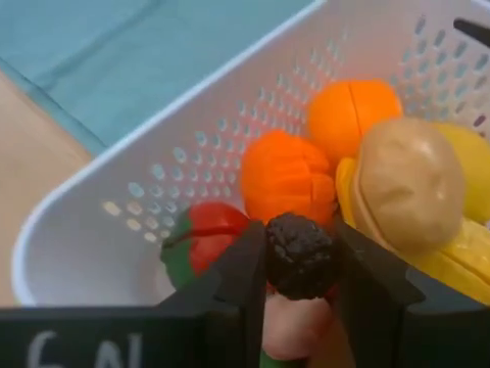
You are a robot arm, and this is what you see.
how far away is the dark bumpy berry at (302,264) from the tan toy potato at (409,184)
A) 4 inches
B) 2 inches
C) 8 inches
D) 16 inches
B)
